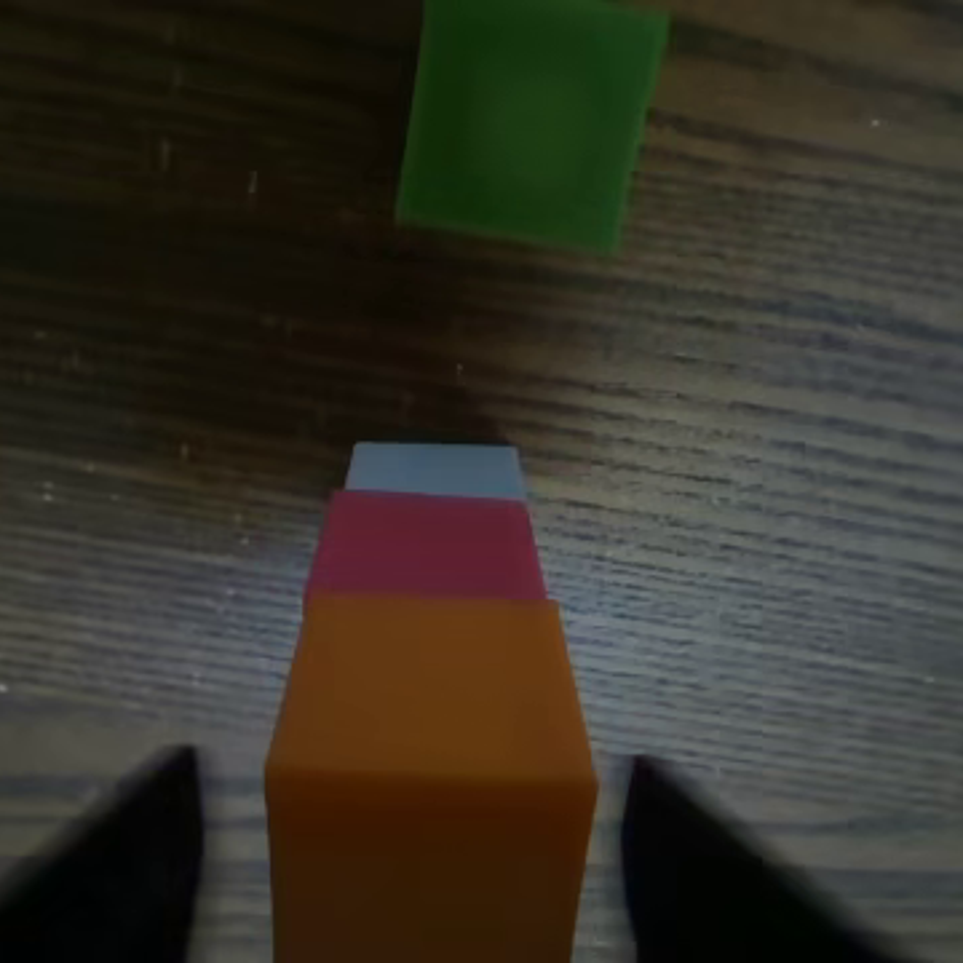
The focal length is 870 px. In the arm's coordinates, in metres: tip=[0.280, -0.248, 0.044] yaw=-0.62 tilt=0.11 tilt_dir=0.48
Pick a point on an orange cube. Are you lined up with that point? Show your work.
Orange cube: pixel (432, 702)
Where the gripper would land: (407, 580)
Offset right in the picture ≈ 0.003 m
Offset up in the picture ≈ 0.022 m, ignoring height (the point only appears below the landing spot because of the viewpoint)
Picture right, in the arm's axes = (cos(yaw), sin(yaw)) = (cos(-0.62), sin(-0.62)) = (0.814, -0.581)
Picture up, in the arm's axes = (-sin(yaw), cos(yaw)) = (0.581, 0.814)
Move = offset right × picture right + offset up × picture up = 0.003 × (0.814, -0.581) + 0.022 × (0.581, 0.814) = (0.015, 0.016) m
Goal = tip + move = (0.280, -0.248) + (0.015, 0.016) = (0.295, -0.232) m
Length of the move = √(0.015² + 0.016²) = 0.022 m
Lined up (within 0.02 m)? 0.022 ≥ 0.02, so no
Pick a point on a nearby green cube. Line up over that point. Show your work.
Nearby green cube: pixel (530, 121)
Where the gripper would land: (407, 580)
Offset right in the picture ≈ 0.014 m
Offset up in the picture ≈ 0.071 m
Picture right, in the arm's axes = (cos(yaw), sin(yaw)) = (cos(-0.62), sin(-0.62)) = (0.814, -0.581)
Picture up, in the arm's axes = (-sin(yaw), cos(yaw)) = (0.581, 0.814)
Move = offset right × picture right + offset up × picture up = 0.014 × (0.814, -0.581) + 0.071 × (0.581, 0.814) = (0.053, 0.050) m
Goal = tip + move = (0.280, -0.248) + (0.053, 0.050) = (0.333, -0.198) m
Length of the move = √(0.053² + 0.050²) = 0.073 m
Lined up already (within 0.02 m)? 0.073 ≥ 0.02, so no
